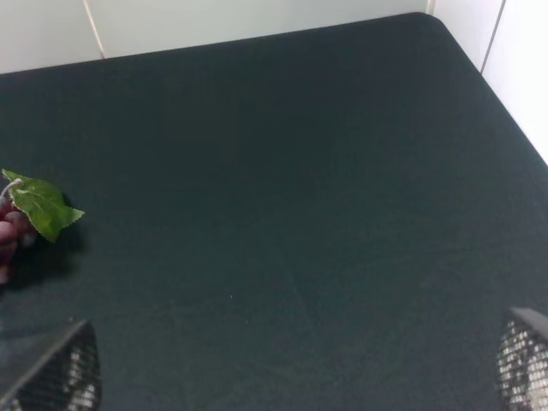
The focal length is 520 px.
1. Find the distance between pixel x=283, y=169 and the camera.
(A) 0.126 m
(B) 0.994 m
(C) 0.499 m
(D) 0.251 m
C
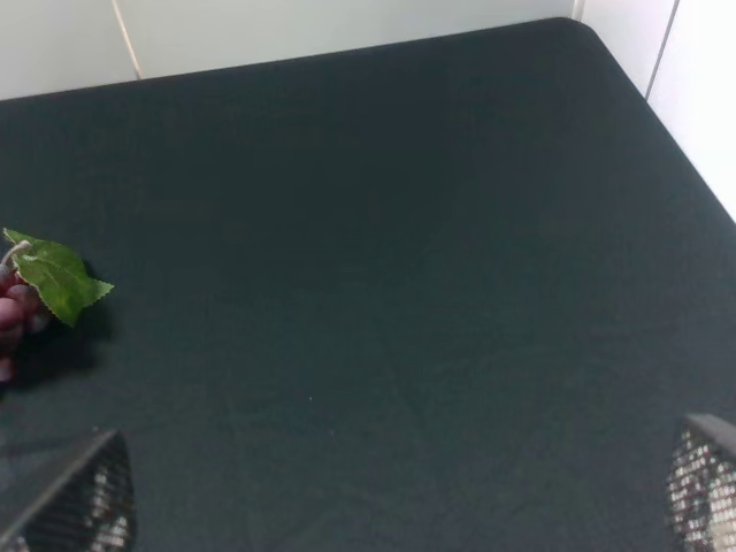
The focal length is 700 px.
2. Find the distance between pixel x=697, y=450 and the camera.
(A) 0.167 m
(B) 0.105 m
B
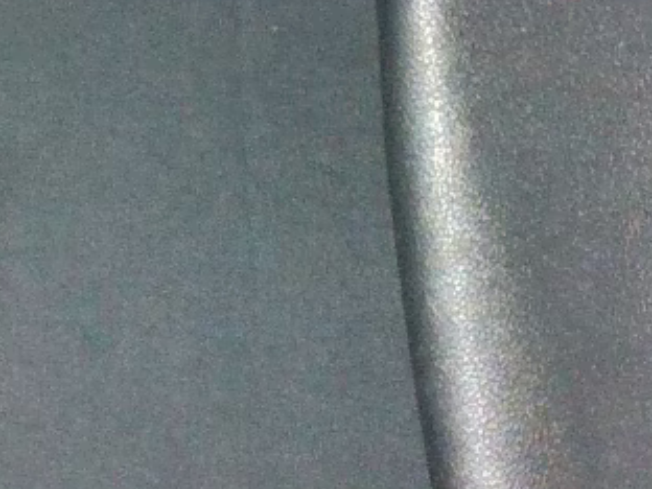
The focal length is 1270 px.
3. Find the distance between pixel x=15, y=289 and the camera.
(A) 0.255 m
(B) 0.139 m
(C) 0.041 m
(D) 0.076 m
A
